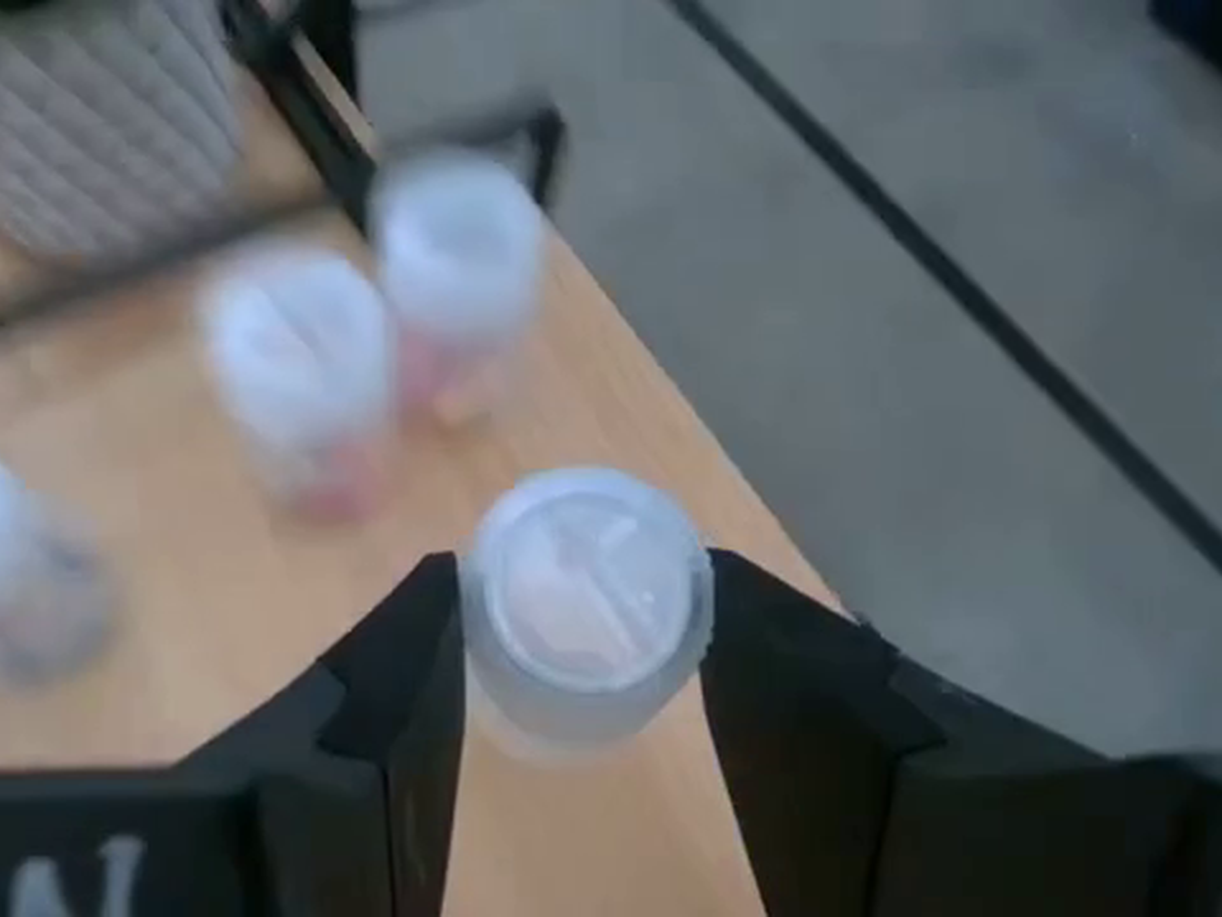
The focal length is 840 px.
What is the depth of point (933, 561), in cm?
125.8
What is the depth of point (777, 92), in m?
1.653
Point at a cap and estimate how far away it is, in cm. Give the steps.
Pixel: (584, 722)
Edges: (588, 469), (588, 747)
Size in pixels = 747 - 469 = 278 px
Real size ~ 3.8 cm
Distance from the camera = focal length * real size / size in pixels = 840 * 3.8 / 278 = 11.5 cm
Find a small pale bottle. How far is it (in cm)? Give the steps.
Pixel: (584, 607)
Edges: (588, 469), (588, 745)
Size in pixels = 745 - 469 = 276 px
Real size ~ 3.7 cm
Distance from the camera = focal length * real size / size in pixels = 840 * 3.7 / 276 = 11.3 cm
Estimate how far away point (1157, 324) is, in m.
1.517
